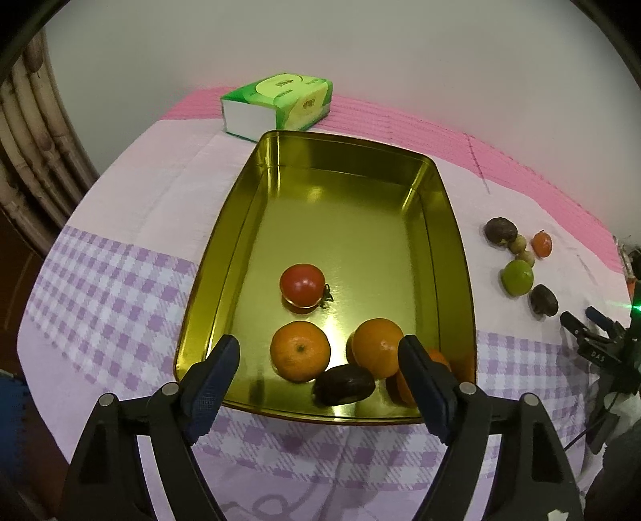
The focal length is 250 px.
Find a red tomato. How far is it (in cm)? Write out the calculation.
Pixel: (301, 283)
Endpoints: (281, 294), (325, 282)
Apparent size = √((325 - 281)² + (294 - 282)²) = 46 px
Physical size ≈ 3.1 cm
Distance = focal length · physical size / apparent size = 250 · 3.1 / 46 = 16.8 cm
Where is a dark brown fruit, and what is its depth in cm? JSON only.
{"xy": [345, 384], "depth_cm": 12.9}
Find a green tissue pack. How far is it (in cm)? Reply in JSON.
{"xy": [279, 105], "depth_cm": 22.6}
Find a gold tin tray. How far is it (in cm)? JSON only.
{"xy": [248, 225], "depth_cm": 21.1}
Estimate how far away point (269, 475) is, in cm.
12.3
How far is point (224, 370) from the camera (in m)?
0.090
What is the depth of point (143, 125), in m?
0.472
